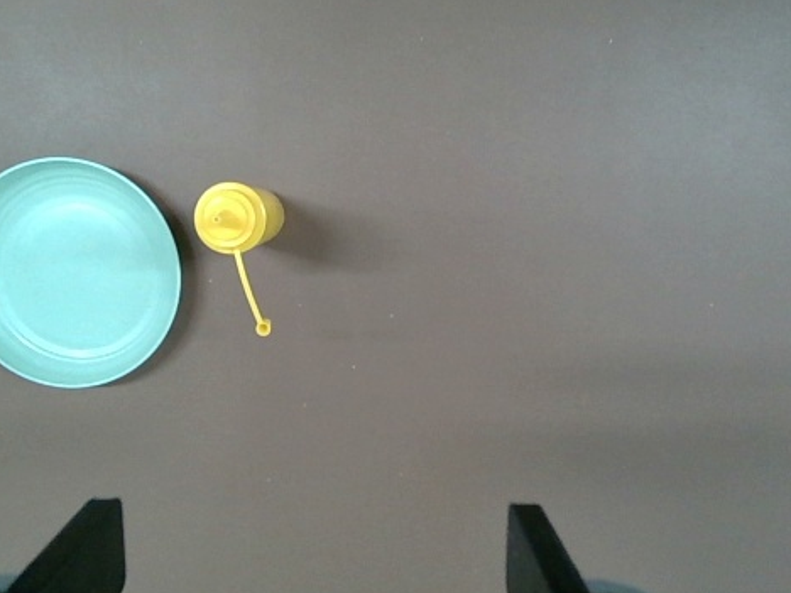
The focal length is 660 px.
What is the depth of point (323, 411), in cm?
59.1
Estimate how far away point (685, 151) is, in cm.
55.4
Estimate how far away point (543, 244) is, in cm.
56.7
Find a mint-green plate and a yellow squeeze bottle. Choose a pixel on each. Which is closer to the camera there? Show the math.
Mint-green plate: pixel (65, 259), depth: about 57.3 cm
Yellow squeeze bottle: pixel (237, 217), depth: about 42.2 cm
Depths: 42.2 < 57.3
Answer: yellow squeeze bottle
